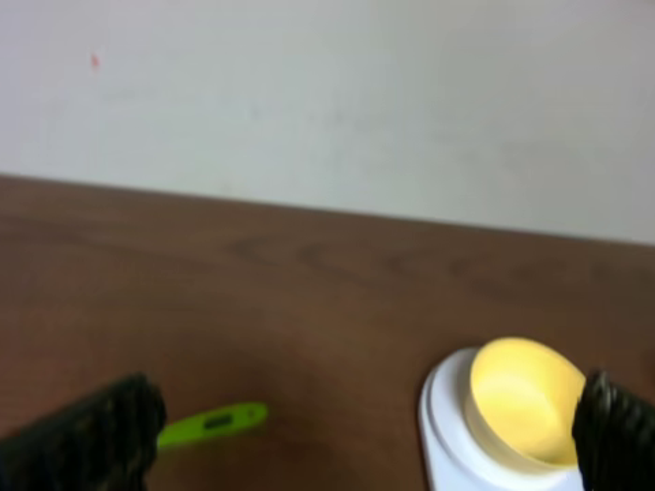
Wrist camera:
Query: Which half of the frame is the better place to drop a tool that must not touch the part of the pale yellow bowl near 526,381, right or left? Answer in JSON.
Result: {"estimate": "left"}
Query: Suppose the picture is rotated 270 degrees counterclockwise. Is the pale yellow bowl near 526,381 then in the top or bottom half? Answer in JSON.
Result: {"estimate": "bottom"}
